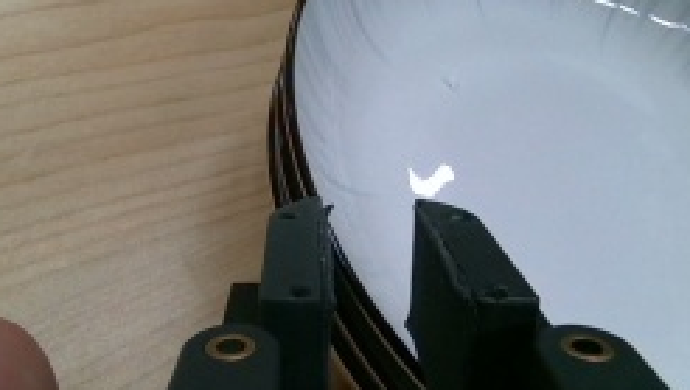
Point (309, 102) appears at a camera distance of 14 centimetres.
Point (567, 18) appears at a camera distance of 20 centimetres.
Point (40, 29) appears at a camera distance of 17 centimetres.
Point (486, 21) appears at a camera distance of 19 centimetres.
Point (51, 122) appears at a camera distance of 15 centimetres.
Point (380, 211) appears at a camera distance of 14 centimetres.
